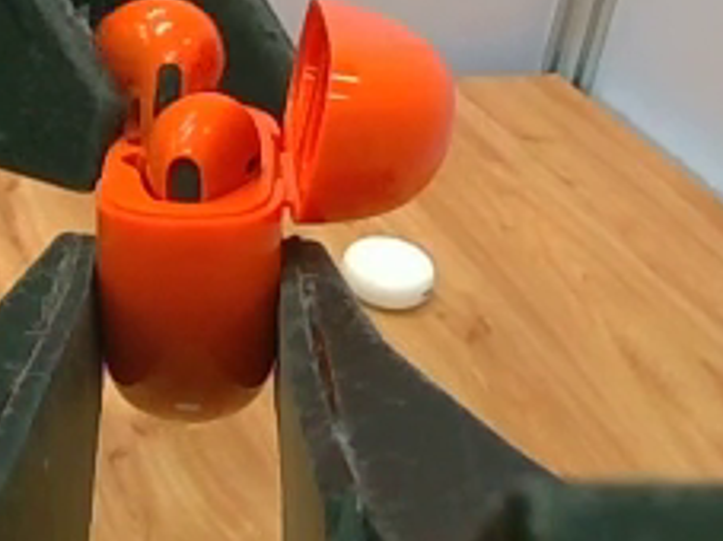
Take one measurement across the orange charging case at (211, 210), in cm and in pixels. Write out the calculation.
Actual span ≈ 3.0 cm
Edges: (100, 210), (383, 210)
Span in pixels = 383 − 100 = 283 px
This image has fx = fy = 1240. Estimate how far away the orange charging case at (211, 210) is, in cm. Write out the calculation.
Distance from the camera = focal length × actual span ÷ span in pixels = 1240 × 3.0 ÷ 283 = 13.1 cm
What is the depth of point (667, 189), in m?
0.81
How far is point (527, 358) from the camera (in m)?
0.62
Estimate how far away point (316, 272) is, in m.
0.13
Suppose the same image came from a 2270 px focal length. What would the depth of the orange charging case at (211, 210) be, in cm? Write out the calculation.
Distance from the camera = focal length × actual span ÷ span in pixels = 2270 × 3.0 ÷ 283 = 24.1 cm
